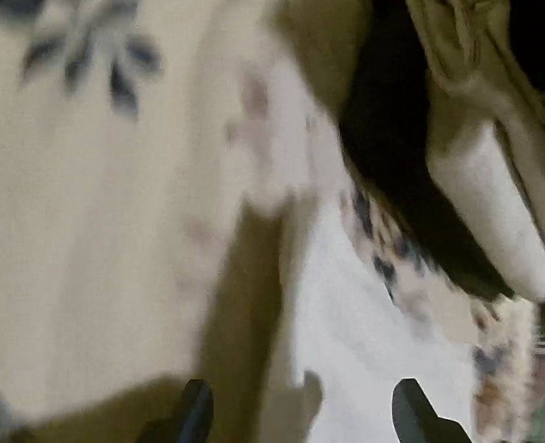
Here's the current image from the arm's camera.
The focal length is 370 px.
### depth of pixel <502, 183>
(in metres) Just the number.
0.200

### Looking from the camera, how much further away is pixel <245, 63> than pixel <119, 59>? (in metres) Just the number.
0.045

### Which is nearer to us in this shot, pixel <158, 336> or pixel <386, 284>?
pixel <158, 336>

### how far away is pixel <161, 319> from the camera in this shot
(in metres) Just the number.
0.116

### Tell me the distance from the camera to pixel <171, 130>. (in metres) Just the number.
0.132

### Not the pixel distance, the real one: how far is pixel <502, 183> from pixel <386, 284>? (in metres) Just the number.
0.099

